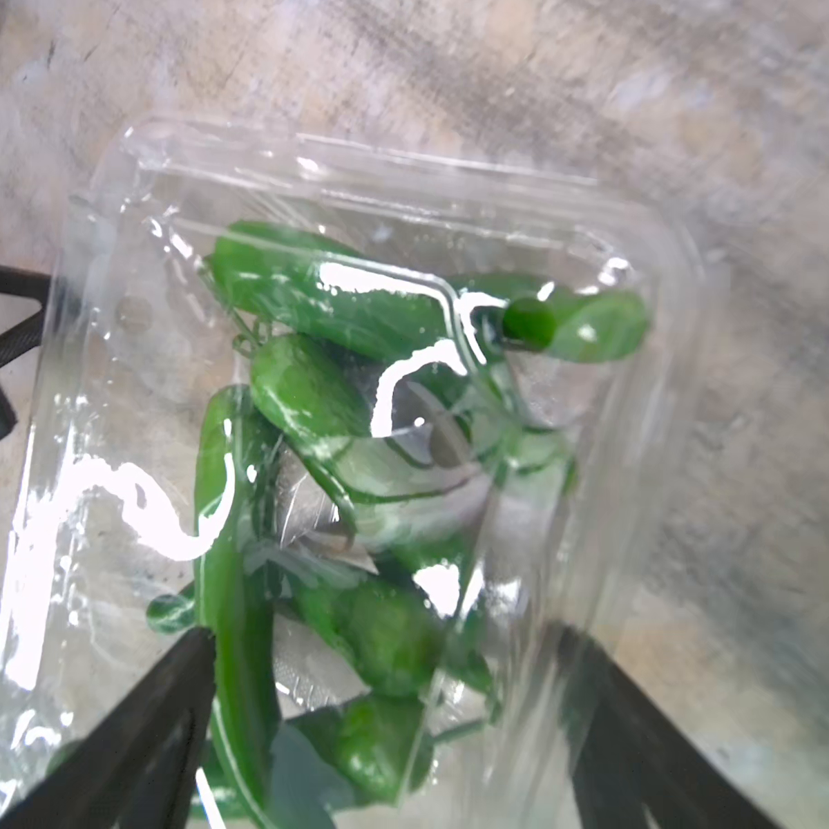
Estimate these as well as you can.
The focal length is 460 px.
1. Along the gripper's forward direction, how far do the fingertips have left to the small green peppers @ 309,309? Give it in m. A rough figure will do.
0.05 m
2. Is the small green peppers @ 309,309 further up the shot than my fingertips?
yes
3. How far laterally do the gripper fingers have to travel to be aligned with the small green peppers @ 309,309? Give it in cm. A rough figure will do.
2 cm to the left
